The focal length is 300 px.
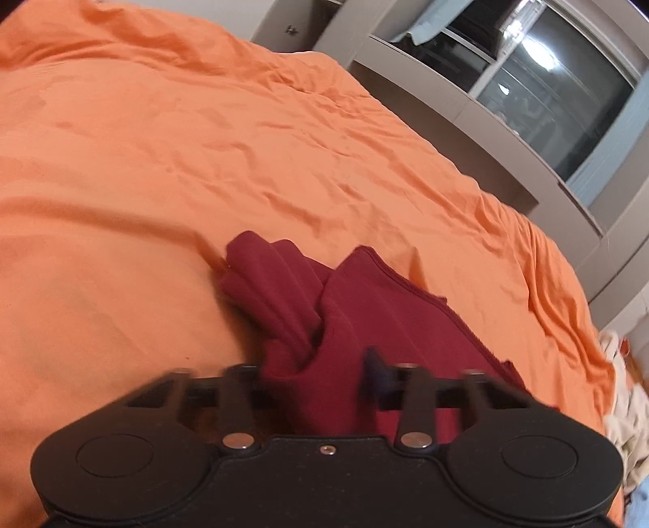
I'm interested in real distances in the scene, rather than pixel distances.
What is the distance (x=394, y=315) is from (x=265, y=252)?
0.425 feet

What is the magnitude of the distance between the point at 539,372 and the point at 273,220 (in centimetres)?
52.0

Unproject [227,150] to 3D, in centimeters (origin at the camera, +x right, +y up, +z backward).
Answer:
(-13.6, 17.2, -36.5)

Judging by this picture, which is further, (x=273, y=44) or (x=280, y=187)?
(x=273, y=44)

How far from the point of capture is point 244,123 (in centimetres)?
44.1

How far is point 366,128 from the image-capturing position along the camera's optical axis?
891 millimetres

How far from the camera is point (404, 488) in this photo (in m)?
0.046

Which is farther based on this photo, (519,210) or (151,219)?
(519,210)

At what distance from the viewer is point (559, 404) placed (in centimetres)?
39.5

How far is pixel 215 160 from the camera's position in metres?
0.339

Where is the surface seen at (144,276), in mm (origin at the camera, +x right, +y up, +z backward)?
(-85, 1, -121)

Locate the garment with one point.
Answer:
(365, 308)

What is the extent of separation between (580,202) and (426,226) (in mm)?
1536

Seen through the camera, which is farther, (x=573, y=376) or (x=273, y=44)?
(x=273, y=44)

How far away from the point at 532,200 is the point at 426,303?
166.4cm

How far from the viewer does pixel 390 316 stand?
24.9cm

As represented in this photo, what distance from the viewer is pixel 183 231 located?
16.2cm

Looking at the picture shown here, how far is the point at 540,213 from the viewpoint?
1.423m

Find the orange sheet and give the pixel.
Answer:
[202, 142]
